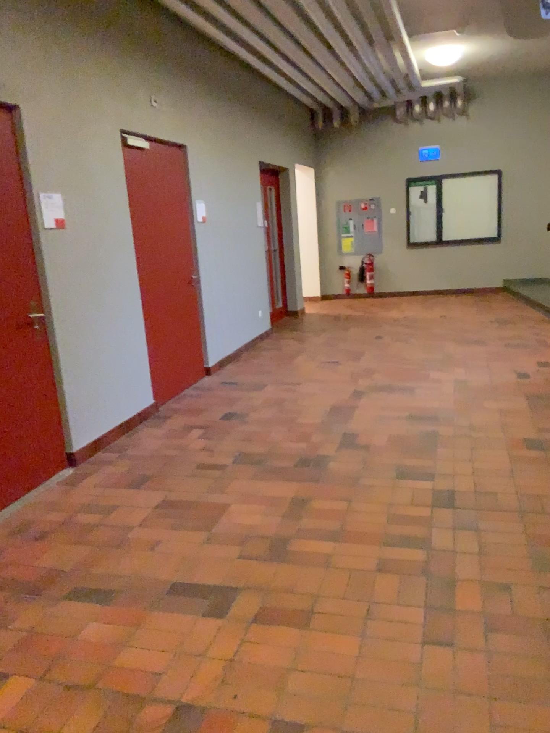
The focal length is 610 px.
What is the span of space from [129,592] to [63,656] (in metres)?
0.38

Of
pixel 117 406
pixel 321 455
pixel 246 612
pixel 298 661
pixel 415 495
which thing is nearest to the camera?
pixel 298 661

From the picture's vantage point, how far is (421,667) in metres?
1.93

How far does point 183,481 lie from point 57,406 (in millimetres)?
935

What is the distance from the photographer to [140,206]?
16.0 feet

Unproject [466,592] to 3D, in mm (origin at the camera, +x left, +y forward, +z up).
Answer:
(-726, 2285, -880)

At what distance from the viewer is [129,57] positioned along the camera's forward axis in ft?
15.3

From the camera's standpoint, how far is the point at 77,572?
2611 mm

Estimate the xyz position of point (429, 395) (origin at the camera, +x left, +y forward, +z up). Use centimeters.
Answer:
(-122, 475, -29)

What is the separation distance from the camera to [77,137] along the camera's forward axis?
401 centimetres

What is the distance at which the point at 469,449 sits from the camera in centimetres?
365

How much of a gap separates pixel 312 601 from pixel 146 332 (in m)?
3.13

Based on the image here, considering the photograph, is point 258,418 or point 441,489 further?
point 258,418

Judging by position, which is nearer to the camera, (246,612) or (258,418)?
(246,612)

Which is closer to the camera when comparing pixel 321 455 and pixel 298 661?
pixel 298 661

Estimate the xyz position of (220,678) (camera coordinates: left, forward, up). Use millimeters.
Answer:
(170, 1941, -1022)

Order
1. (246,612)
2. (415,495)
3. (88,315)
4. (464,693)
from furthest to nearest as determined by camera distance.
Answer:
(88,315), (415,495), (246,612), (464,693)

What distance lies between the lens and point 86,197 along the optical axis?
4.11m

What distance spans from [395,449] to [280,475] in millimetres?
760

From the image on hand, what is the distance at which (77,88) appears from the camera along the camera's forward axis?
13.2 feet

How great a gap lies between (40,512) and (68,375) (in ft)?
3.21

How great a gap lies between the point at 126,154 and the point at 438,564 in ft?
12.1

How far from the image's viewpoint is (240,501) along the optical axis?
3.21m
